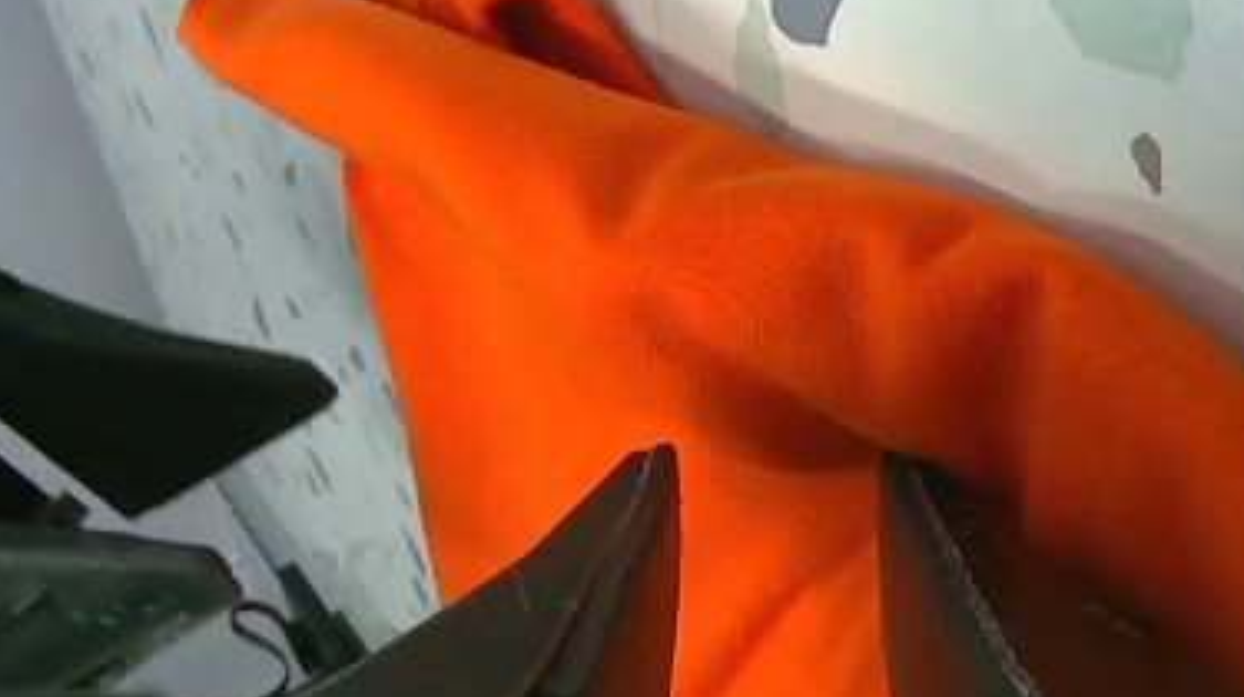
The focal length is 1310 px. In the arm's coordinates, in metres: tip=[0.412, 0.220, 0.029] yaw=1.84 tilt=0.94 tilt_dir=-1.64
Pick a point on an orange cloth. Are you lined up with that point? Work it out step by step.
Orange cloth: pixel (605, 273)
Going straight down, the gripper lands at: (778, 468)
Gap right in the picture ≈ -0.017 m
Gap up in the picture ≈ 0.022 m
Picture right, in the arm's axes = (cos(yaw), sin(yaw)) = (cos(1.84), sin(1.84)) = (-0.266, 0.964)
Picture up, in the arm's axes = (-sin(yaw), cos(yaw)) = (-0.964, -0.266)
Move = gap right × picture right + gap up × picture up = -0.017 × (-0.266, 0.964) + 0.022 × (-0.964, -0.266) = (-0.017, -0.022) m
Goal = tip + move = (0.412, 0.220) + (-0.017, -0.022) = (0.395, 0.198) m
Length of the move = √((-0.017)² + (-0.022)²) = 0.028 m
Lined up (within 0.02 m)? 0.028 ≥ 0.02, so no
